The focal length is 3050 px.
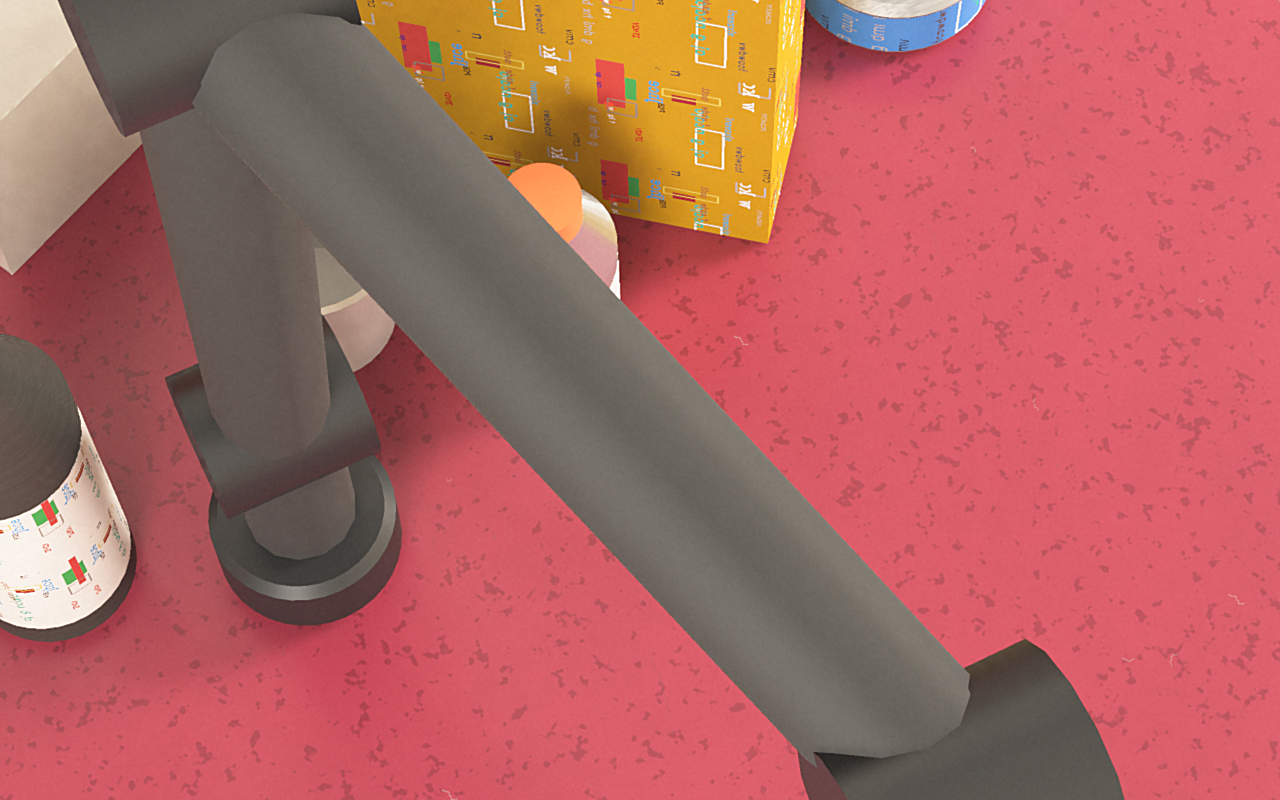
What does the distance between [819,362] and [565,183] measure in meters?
0.154

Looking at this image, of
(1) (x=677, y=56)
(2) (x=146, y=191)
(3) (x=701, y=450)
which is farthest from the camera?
(2) (x=146, y=191)

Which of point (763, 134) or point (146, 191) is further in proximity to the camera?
point (146, 191)

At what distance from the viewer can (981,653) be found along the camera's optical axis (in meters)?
1.169

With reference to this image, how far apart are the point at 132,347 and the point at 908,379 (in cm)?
31.2

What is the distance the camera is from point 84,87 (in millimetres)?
1201

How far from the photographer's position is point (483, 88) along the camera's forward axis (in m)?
1.182

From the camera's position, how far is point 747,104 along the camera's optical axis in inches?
45.19

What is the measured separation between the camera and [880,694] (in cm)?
69.7

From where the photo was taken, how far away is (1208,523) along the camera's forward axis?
1.191 metres

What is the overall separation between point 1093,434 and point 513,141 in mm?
258

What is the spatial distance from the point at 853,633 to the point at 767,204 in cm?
53.3

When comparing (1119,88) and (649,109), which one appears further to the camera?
(1119,88)

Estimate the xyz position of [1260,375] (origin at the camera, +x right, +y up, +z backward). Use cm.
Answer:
(24.7, 1.0, -121.7)

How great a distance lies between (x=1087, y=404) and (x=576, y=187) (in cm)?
23.4

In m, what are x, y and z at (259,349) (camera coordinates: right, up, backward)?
(-0.115, 0.015, -0.927)

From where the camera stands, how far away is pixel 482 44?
3.779 feet

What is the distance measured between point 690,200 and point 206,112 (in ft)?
1.786

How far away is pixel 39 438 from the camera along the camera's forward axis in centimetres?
104.9

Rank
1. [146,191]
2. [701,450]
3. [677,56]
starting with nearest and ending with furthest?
1. [701,450]
2. [677,56]
3. [146,191]

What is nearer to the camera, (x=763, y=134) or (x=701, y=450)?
(x=701, y=450)

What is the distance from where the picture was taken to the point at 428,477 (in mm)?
1204

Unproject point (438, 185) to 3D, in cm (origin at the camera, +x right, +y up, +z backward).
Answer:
(-4.5, 4.8, -68.8)
